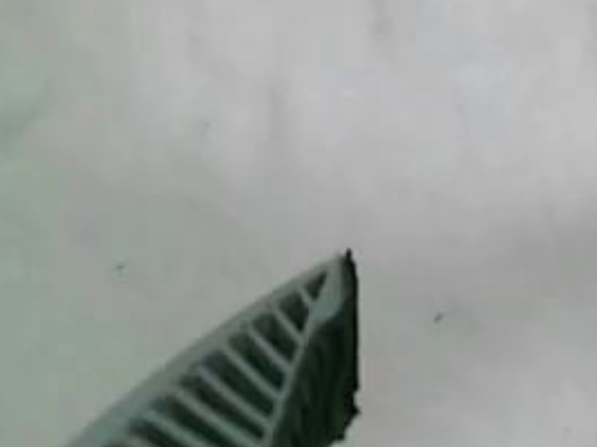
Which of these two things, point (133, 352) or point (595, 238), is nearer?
point (595, 238)

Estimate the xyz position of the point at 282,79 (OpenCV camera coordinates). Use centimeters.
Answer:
(-0.3, -2.4, 17.0)

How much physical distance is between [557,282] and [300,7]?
62 millimetres

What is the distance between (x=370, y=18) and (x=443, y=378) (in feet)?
0.194

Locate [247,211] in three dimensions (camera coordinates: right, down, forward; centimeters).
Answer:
(-0.9, -0.2, 17.2)

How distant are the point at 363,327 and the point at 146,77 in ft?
0.189

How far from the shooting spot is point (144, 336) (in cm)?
17.9

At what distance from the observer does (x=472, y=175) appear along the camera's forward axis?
0.159m

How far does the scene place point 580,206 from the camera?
0.502 feet

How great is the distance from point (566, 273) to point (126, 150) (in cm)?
7.8

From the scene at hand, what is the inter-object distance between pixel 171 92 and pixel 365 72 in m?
0.035

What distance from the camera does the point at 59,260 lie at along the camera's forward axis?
0.185m

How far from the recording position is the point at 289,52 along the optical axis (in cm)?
16.9

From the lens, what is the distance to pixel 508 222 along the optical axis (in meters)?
0.157

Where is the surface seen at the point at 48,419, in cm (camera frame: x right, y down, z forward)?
(-4.2, 3.3, 18.5)

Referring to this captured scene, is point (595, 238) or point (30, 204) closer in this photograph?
point (595, 238)

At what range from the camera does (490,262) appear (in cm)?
15.8

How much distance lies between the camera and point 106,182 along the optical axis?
0.595 ft

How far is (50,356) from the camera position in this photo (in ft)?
0.608

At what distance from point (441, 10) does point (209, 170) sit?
0.158 ft
